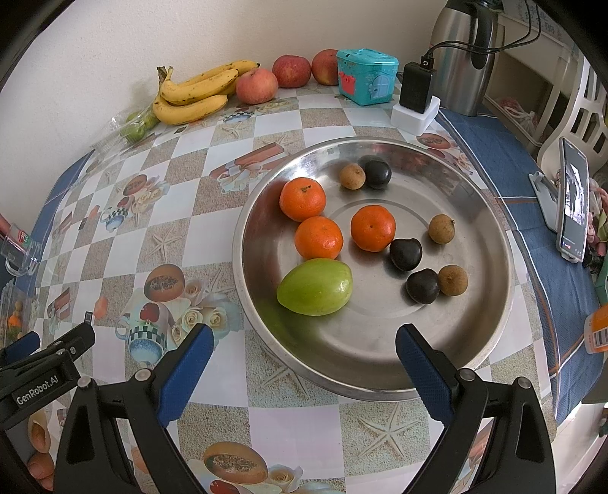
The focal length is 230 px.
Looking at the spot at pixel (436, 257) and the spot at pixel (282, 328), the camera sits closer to the spot at pixel (282, 328).
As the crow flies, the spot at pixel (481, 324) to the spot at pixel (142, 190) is 0.420 m.
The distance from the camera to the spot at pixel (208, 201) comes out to 0.236 m.
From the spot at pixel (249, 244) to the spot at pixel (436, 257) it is 0.160 m.
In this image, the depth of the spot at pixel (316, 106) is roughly 0.304 m.
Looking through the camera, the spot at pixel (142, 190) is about 0.269 m away.
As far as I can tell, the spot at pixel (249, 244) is 0.176 m from the camera.
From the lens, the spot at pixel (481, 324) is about 0.135 m away.
